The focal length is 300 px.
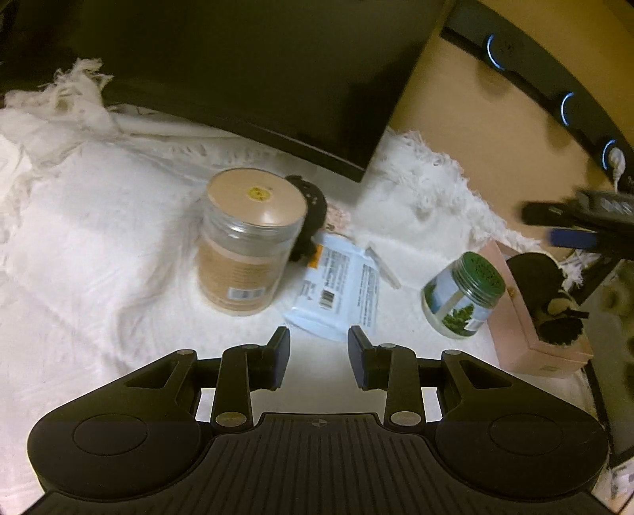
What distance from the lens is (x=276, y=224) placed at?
0.193 m

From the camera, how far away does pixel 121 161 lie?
0.840 ft

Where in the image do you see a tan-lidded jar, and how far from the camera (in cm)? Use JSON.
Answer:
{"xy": [246, 246], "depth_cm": 19.5}

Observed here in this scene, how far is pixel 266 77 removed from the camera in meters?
0.268

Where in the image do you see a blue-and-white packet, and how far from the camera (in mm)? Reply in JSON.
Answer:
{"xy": [337, 289], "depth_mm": 297}

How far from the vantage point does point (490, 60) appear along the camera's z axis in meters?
0.285

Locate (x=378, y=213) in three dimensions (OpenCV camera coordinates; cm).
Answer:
(8.1, -6.9, 39.3)

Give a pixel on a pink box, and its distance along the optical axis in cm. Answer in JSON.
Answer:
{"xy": [515, 337], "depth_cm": 31.1}

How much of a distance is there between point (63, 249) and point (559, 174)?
68.8 cm

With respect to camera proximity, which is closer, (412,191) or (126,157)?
(126,157)

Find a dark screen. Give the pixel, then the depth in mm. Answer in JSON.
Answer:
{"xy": [238, 71], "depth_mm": 265}

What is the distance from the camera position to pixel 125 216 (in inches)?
8.82

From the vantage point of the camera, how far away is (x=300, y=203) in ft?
0.715

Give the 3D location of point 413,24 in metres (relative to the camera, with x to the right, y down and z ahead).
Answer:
(0.095, -0.241, 0.215)

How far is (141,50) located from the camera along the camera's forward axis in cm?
24.8

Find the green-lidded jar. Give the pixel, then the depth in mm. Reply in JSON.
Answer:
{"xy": [464, 297], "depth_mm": 285}

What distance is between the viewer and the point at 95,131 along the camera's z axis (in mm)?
268

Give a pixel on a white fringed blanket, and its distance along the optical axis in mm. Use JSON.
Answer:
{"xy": [87, 238], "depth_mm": 202}

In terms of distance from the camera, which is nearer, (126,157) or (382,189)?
(126,157)

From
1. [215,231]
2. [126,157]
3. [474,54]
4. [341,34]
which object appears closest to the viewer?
[215,231]

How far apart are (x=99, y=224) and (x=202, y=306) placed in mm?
122

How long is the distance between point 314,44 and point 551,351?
17.92 inches

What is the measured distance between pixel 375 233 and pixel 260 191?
9.08 inches
